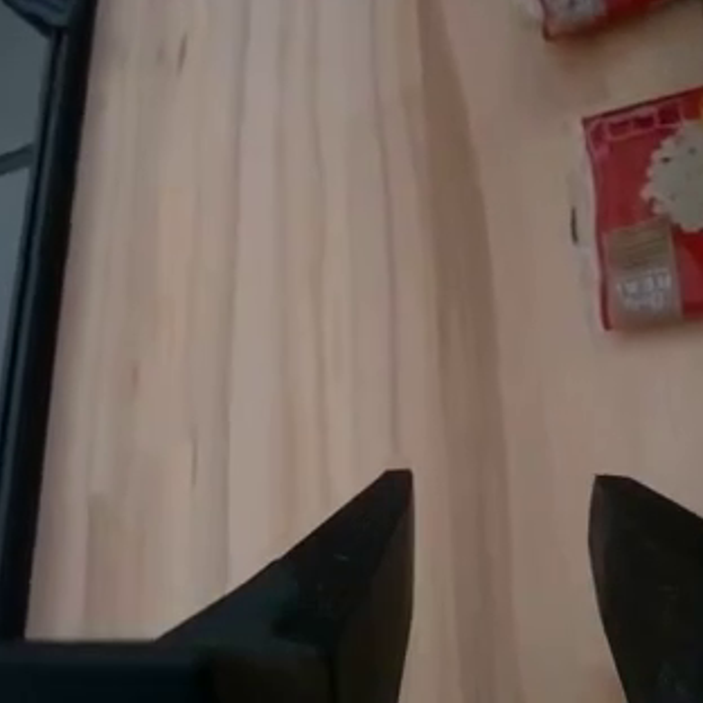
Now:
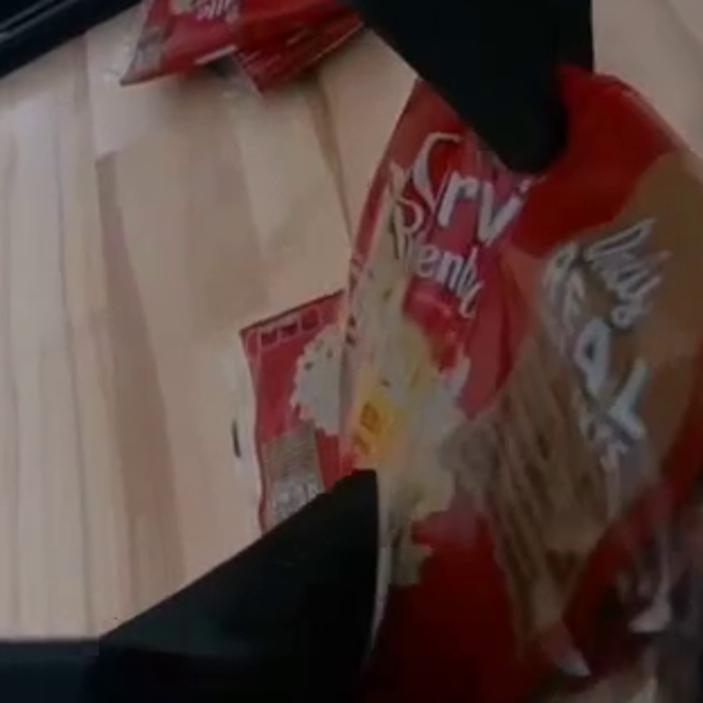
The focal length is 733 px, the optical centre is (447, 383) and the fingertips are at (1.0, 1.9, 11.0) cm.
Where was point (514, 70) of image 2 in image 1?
out of view
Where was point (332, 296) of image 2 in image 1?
[697, 91]
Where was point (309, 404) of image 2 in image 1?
[666, 199]
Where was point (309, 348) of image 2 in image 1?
[668, 142]
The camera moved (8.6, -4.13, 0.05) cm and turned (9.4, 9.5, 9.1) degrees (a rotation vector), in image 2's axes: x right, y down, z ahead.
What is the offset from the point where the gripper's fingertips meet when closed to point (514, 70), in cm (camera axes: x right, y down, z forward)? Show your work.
Match in image 1: out of view, so can't triangulate
Estimated depth ≈ 9.5 cm
Right of the camera = (x − centre x) × depth / focal length = (514 − 447) × 9.5 / 733 = 0.9 cm
Down from the camera = (y − centre y) × depth / focal length = (70 − 383) × 9.5 / 733 = -4.1 cm
From the fingertips = (right, down, depth) − fingertips = (0.9, -4.1, 9.5) − (1.0, 1.9, 11.0) = (-0.1, -6.0, -1.5) cm
If I closed now, would that point be between the fingertips? no
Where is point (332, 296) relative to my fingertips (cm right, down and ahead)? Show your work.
Match in image 1: (697, 91)
Lens distortion: small
Without the rotation = (697, 91) rotated by (-9.4, -9.5, -9.1) degrees = (523, 207)
Shift in x = 523 − 332 = 191 px
Pixels from centre = 523 − 447 = 76 px
Depth = (focal length × move right − pixels from centre × move ahead) / shift = (733 × 8.6 − 76 × 0.05) / 191 = (6303.8 − 3.8) / 191 = 6300 / 191 = 33.0 cm
Right of the camera = (x − centre x) × depth / focal length = (332 − 447) × 33.0 / 733 = -5.2 cm
Down from the camera = (y − centre y) × depth / focal length = (296 − 383) × 33.0 / 733 = -3.9 cm
From the fingertips = (right, down, depth) − fingertips = (-5.2, -3.9, 33.0) − (1.0, 1.9, 11.0) = (-6.2, -5.8, 22.0) cm
If I closed now, would that point be between the fingertips? no
